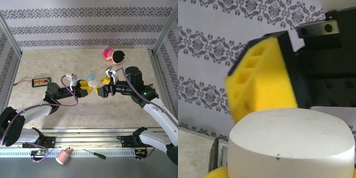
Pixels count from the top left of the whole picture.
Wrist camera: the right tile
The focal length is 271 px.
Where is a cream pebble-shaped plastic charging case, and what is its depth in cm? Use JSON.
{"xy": [292, 162], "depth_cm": 6.7}
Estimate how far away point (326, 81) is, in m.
0.192
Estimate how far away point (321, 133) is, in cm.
8.3
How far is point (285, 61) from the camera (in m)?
0.181
